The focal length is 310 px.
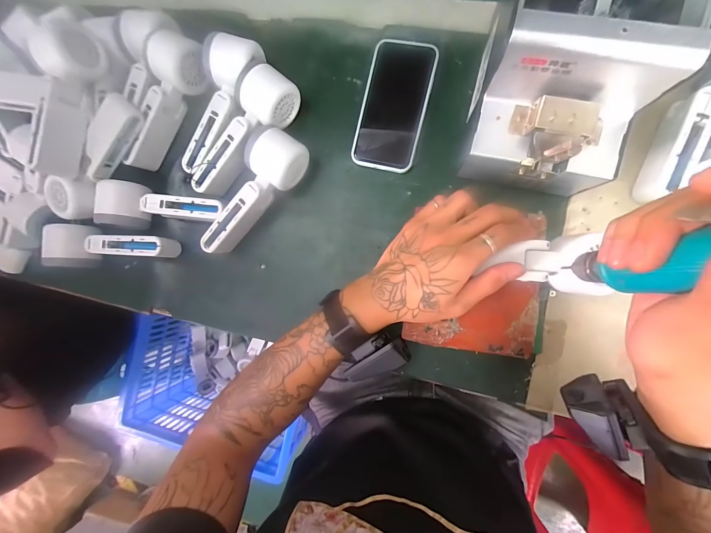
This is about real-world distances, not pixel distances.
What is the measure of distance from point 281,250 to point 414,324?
19.0cm

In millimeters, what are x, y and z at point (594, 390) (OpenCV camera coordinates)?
(172, 90, 221)

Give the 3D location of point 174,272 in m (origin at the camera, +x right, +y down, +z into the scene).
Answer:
(-0.227, 0.008, 0.385)

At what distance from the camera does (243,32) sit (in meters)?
0.380

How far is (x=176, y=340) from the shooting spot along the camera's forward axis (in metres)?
0.865

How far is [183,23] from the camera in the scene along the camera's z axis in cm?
37.0

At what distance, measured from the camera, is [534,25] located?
0.211 m

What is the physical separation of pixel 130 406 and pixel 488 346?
2.835 feet

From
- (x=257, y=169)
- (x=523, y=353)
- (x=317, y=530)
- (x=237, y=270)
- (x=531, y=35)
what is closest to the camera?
(x=531, y=35)

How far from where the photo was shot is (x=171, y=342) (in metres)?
0.846

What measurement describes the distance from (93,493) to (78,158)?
4.357 feet

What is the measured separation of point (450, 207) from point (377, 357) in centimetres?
16.4

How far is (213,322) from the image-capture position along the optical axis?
41.4 centimetres

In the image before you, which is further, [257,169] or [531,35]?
[257,169]

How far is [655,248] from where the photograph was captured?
15.0 cm

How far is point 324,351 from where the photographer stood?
0.306 meters

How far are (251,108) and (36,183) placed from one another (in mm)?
274

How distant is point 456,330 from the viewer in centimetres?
31.7

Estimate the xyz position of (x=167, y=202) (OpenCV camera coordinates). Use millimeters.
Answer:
(-226, -76, 368)

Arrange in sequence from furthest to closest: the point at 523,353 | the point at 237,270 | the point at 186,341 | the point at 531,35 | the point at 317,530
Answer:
the point at 186,341, the point at 237,270, the point at 523,353, the point at 317,530, the point at 531,35

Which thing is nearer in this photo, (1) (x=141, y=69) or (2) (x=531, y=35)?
(2) (x=531, y=35)

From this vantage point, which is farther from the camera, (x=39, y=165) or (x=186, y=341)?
(x=186, y=341)

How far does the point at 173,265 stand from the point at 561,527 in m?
1.319
